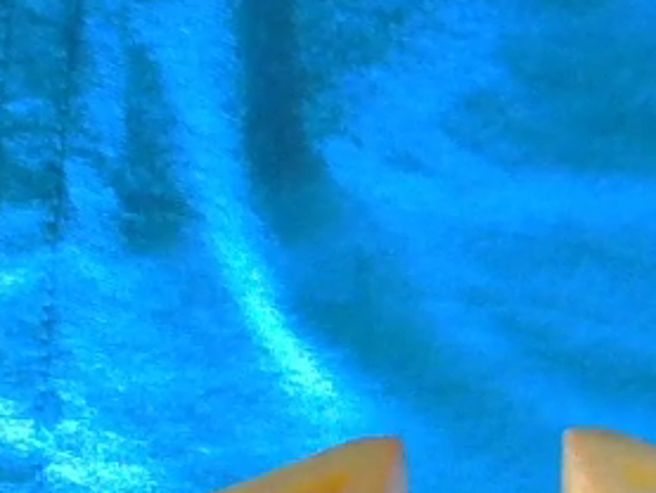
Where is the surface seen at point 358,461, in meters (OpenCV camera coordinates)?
(0.003, 0.019, 0.087)

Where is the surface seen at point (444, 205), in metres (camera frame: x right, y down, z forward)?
(0.015, -0.005, 0.121)

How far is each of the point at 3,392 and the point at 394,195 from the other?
0.056 metres

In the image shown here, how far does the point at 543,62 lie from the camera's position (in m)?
0.113

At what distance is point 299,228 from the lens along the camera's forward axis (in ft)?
0.396

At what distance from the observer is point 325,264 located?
0.123 meters

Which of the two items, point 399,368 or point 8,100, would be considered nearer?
point 8,100

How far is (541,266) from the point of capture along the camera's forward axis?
0.126 meters

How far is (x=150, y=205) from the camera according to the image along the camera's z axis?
0.118 meters

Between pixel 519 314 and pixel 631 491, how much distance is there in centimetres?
5.4

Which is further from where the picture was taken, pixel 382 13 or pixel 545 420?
pixel 545 420

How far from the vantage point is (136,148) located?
114 mm

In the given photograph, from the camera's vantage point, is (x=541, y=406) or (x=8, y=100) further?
(x=541, y=406)

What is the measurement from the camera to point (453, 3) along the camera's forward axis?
0.109m

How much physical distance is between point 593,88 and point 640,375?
46 mm

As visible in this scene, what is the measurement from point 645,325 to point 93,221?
0.077 meters

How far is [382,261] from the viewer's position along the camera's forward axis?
4.86 inches

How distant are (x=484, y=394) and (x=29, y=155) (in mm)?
69

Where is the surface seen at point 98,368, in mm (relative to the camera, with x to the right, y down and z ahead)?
(-29, 15, 127)

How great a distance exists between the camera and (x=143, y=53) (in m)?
0.109
